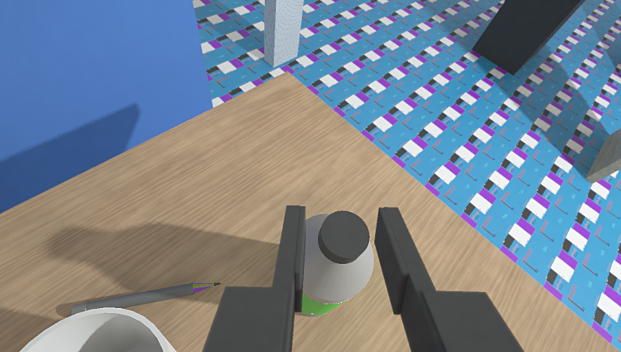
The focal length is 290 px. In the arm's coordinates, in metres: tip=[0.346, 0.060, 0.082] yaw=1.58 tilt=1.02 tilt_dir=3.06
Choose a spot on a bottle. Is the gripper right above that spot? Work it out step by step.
Bottle: at (334, 260)
Going straight down, the gripper lands at: (306, 281)
Error right in the picture ≈ 0.013 m
Error up in the picture ≈ 0.007 m
Picture right, in the arm's axes = (cos(yaw), sin(yaw)) = (cos(1.58), sin(1.58)) = (-0.009, 1.000)
Picture up, in the arm's axes = (-sin(yaw), cos(yaw)) = (-1.000, -0.009)
Move = error right · picture right + error up · picture up = 0.013 · (-0.009, 1.000) + 0.007 · (-1.000, -0.009) = (-0.007, 0.013) m
Goal = tip + move = (0.346, 0.060) + (-0.007, 0.013) = (0.339, 0.073) m
Distance to move = √((-0.007)² + 0.013²) = 0.015 m
Lined up (within 0.02 m)? 0.015 < 0.02, so yes
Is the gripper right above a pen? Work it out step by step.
Pen: at (143, 297)
Going straight down, the gripper lands at: (306, 281)
Error right in the picture ≈ -0.131 m
Error up in the picture ≈ -0.001 m
Picture right, in the arm's axes = (cos(yaw), sin(yaw)) = (cos(1.58), sin(1.58)) = (-0.009, 1.000)
Picture up, in the arm's axes = (-sin(yaw), cos(yaw)) = (-1.000, -0.009)
Move = error right · picture right + error up · picture up = -0.131 · (-0.009, 1.000) + (-0.001) · (-1.000, -0.009) = (0.002, -0.131) m
Goal = tip + move = (0.346, 0.060) + (0.002, -0.131) = (0.348, -0.071) m
Distance to move = √(0.002² + (-0.131)²) = 0.131 m
Lined up (within 0.02 m)? 0.131 ≥ 0.02, so no
